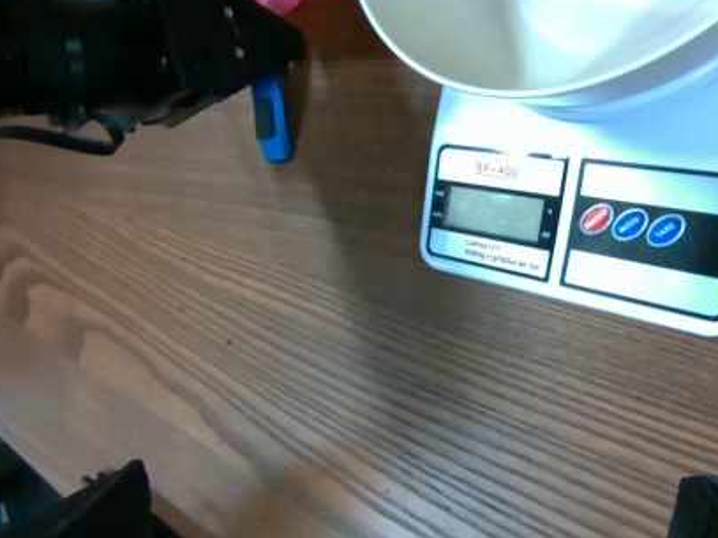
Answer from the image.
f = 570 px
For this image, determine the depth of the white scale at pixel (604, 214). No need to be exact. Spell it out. two hundred thirty-nine millimetres
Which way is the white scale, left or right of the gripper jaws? right
